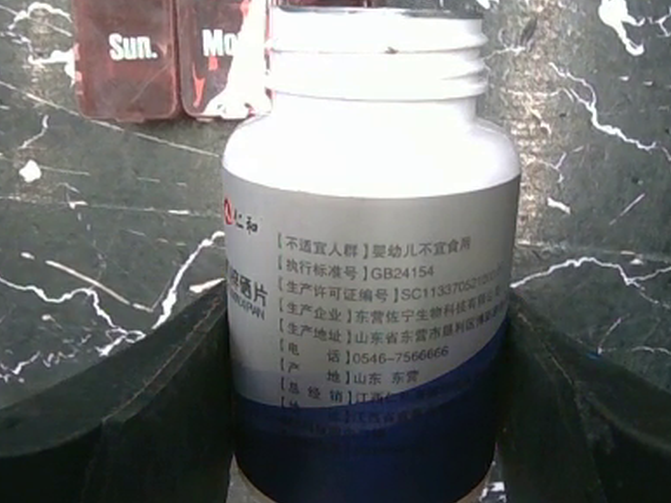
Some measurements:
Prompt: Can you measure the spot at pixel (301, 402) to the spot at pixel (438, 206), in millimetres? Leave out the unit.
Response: 38

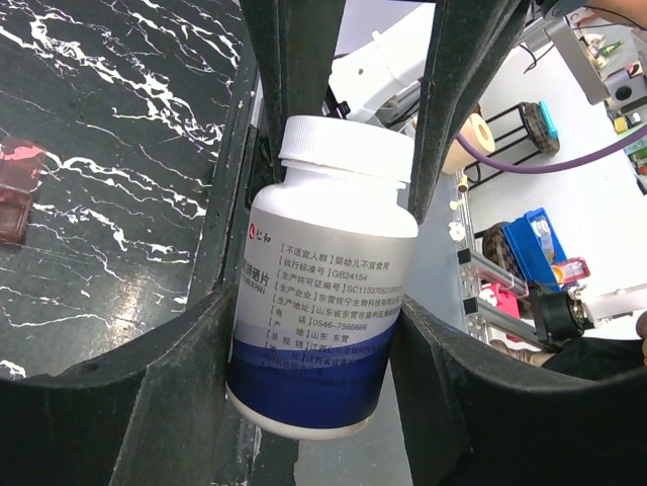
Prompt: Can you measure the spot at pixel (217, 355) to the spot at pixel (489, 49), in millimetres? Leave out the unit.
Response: 119

